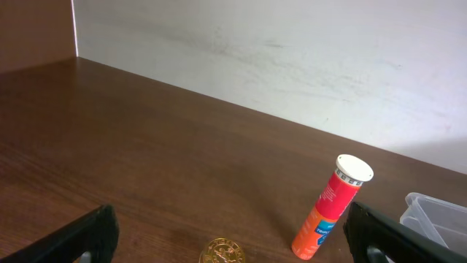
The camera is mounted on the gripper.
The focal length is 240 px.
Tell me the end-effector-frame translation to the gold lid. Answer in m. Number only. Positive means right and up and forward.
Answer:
(-0.012, -0.162, +0.105)
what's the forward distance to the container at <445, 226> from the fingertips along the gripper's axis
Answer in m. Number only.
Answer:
0.132
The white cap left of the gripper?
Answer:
No.
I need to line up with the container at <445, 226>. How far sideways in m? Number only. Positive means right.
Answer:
+0.252
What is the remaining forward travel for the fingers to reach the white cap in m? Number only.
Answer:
0.107
